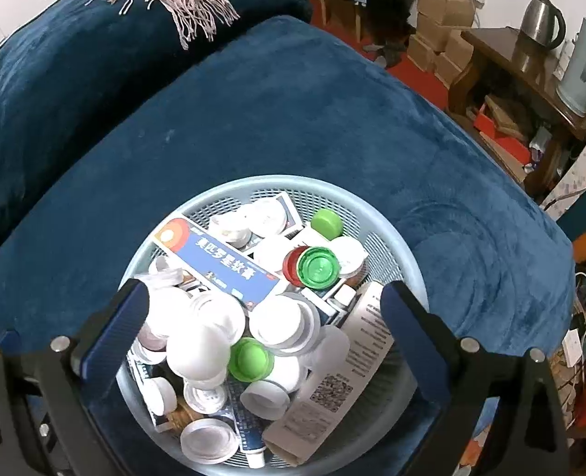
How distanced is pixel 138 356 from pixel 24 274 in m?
0.39

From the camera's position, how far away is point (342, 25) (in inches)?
54.71

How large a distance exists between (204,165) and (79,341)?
342mm

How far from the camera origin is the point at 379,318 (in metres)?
0.17

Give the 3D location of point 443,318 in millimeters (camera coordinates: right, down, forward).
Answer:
(143, 78, 234)

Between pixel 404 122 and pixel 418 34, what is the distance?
1.20 m

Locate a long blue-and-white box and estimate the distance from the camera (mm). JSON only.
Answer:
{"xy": [218, 260], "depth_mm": 202}

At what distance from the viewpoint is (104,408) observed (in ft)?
0.75

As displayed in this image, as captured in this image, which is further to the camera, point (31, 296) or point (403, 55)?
point (403, 55)

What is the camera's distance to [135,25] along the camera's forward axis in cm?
35.9

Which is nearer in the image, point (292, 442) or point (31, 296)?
point (292, 442)

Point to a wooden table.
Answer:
(510, 61)

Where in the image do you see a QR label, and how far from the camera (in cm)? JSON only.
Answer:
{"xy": [335, 384], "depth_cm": 16.1}

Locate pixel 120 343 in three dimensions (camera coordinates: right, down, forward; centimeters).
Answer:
(-5.5, 3.7, 7.7)

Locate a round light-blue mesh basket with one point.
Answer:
(288, 180)

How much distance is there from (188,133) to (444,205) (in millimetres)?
384

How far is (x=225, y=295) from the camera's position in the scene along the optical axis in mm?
172

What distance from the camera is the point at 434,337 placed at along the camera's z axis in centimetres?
7.8

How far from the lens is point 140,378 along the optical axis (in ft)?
0.59

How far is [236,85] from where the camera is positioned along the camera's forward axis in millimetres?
449

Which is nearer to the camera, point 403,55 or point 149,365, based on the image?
point 149,365
